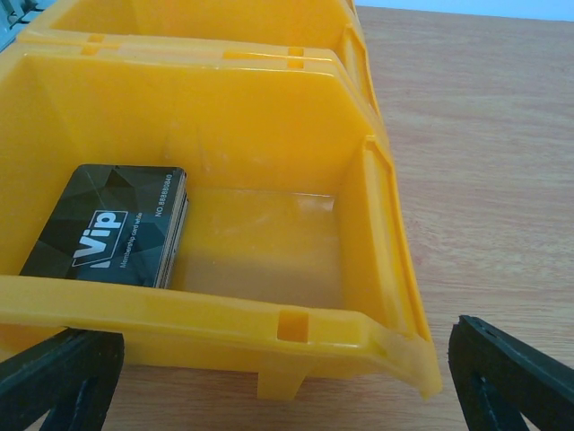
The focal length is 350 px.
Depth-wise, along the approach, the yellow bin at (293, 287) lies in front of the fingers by 2.5 inches.
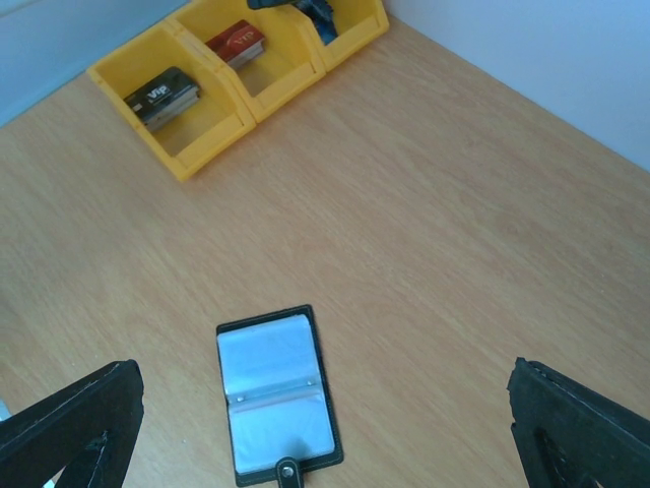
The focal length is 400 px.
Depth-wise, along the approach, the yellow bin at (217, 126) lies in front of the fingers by 16.6 inches.
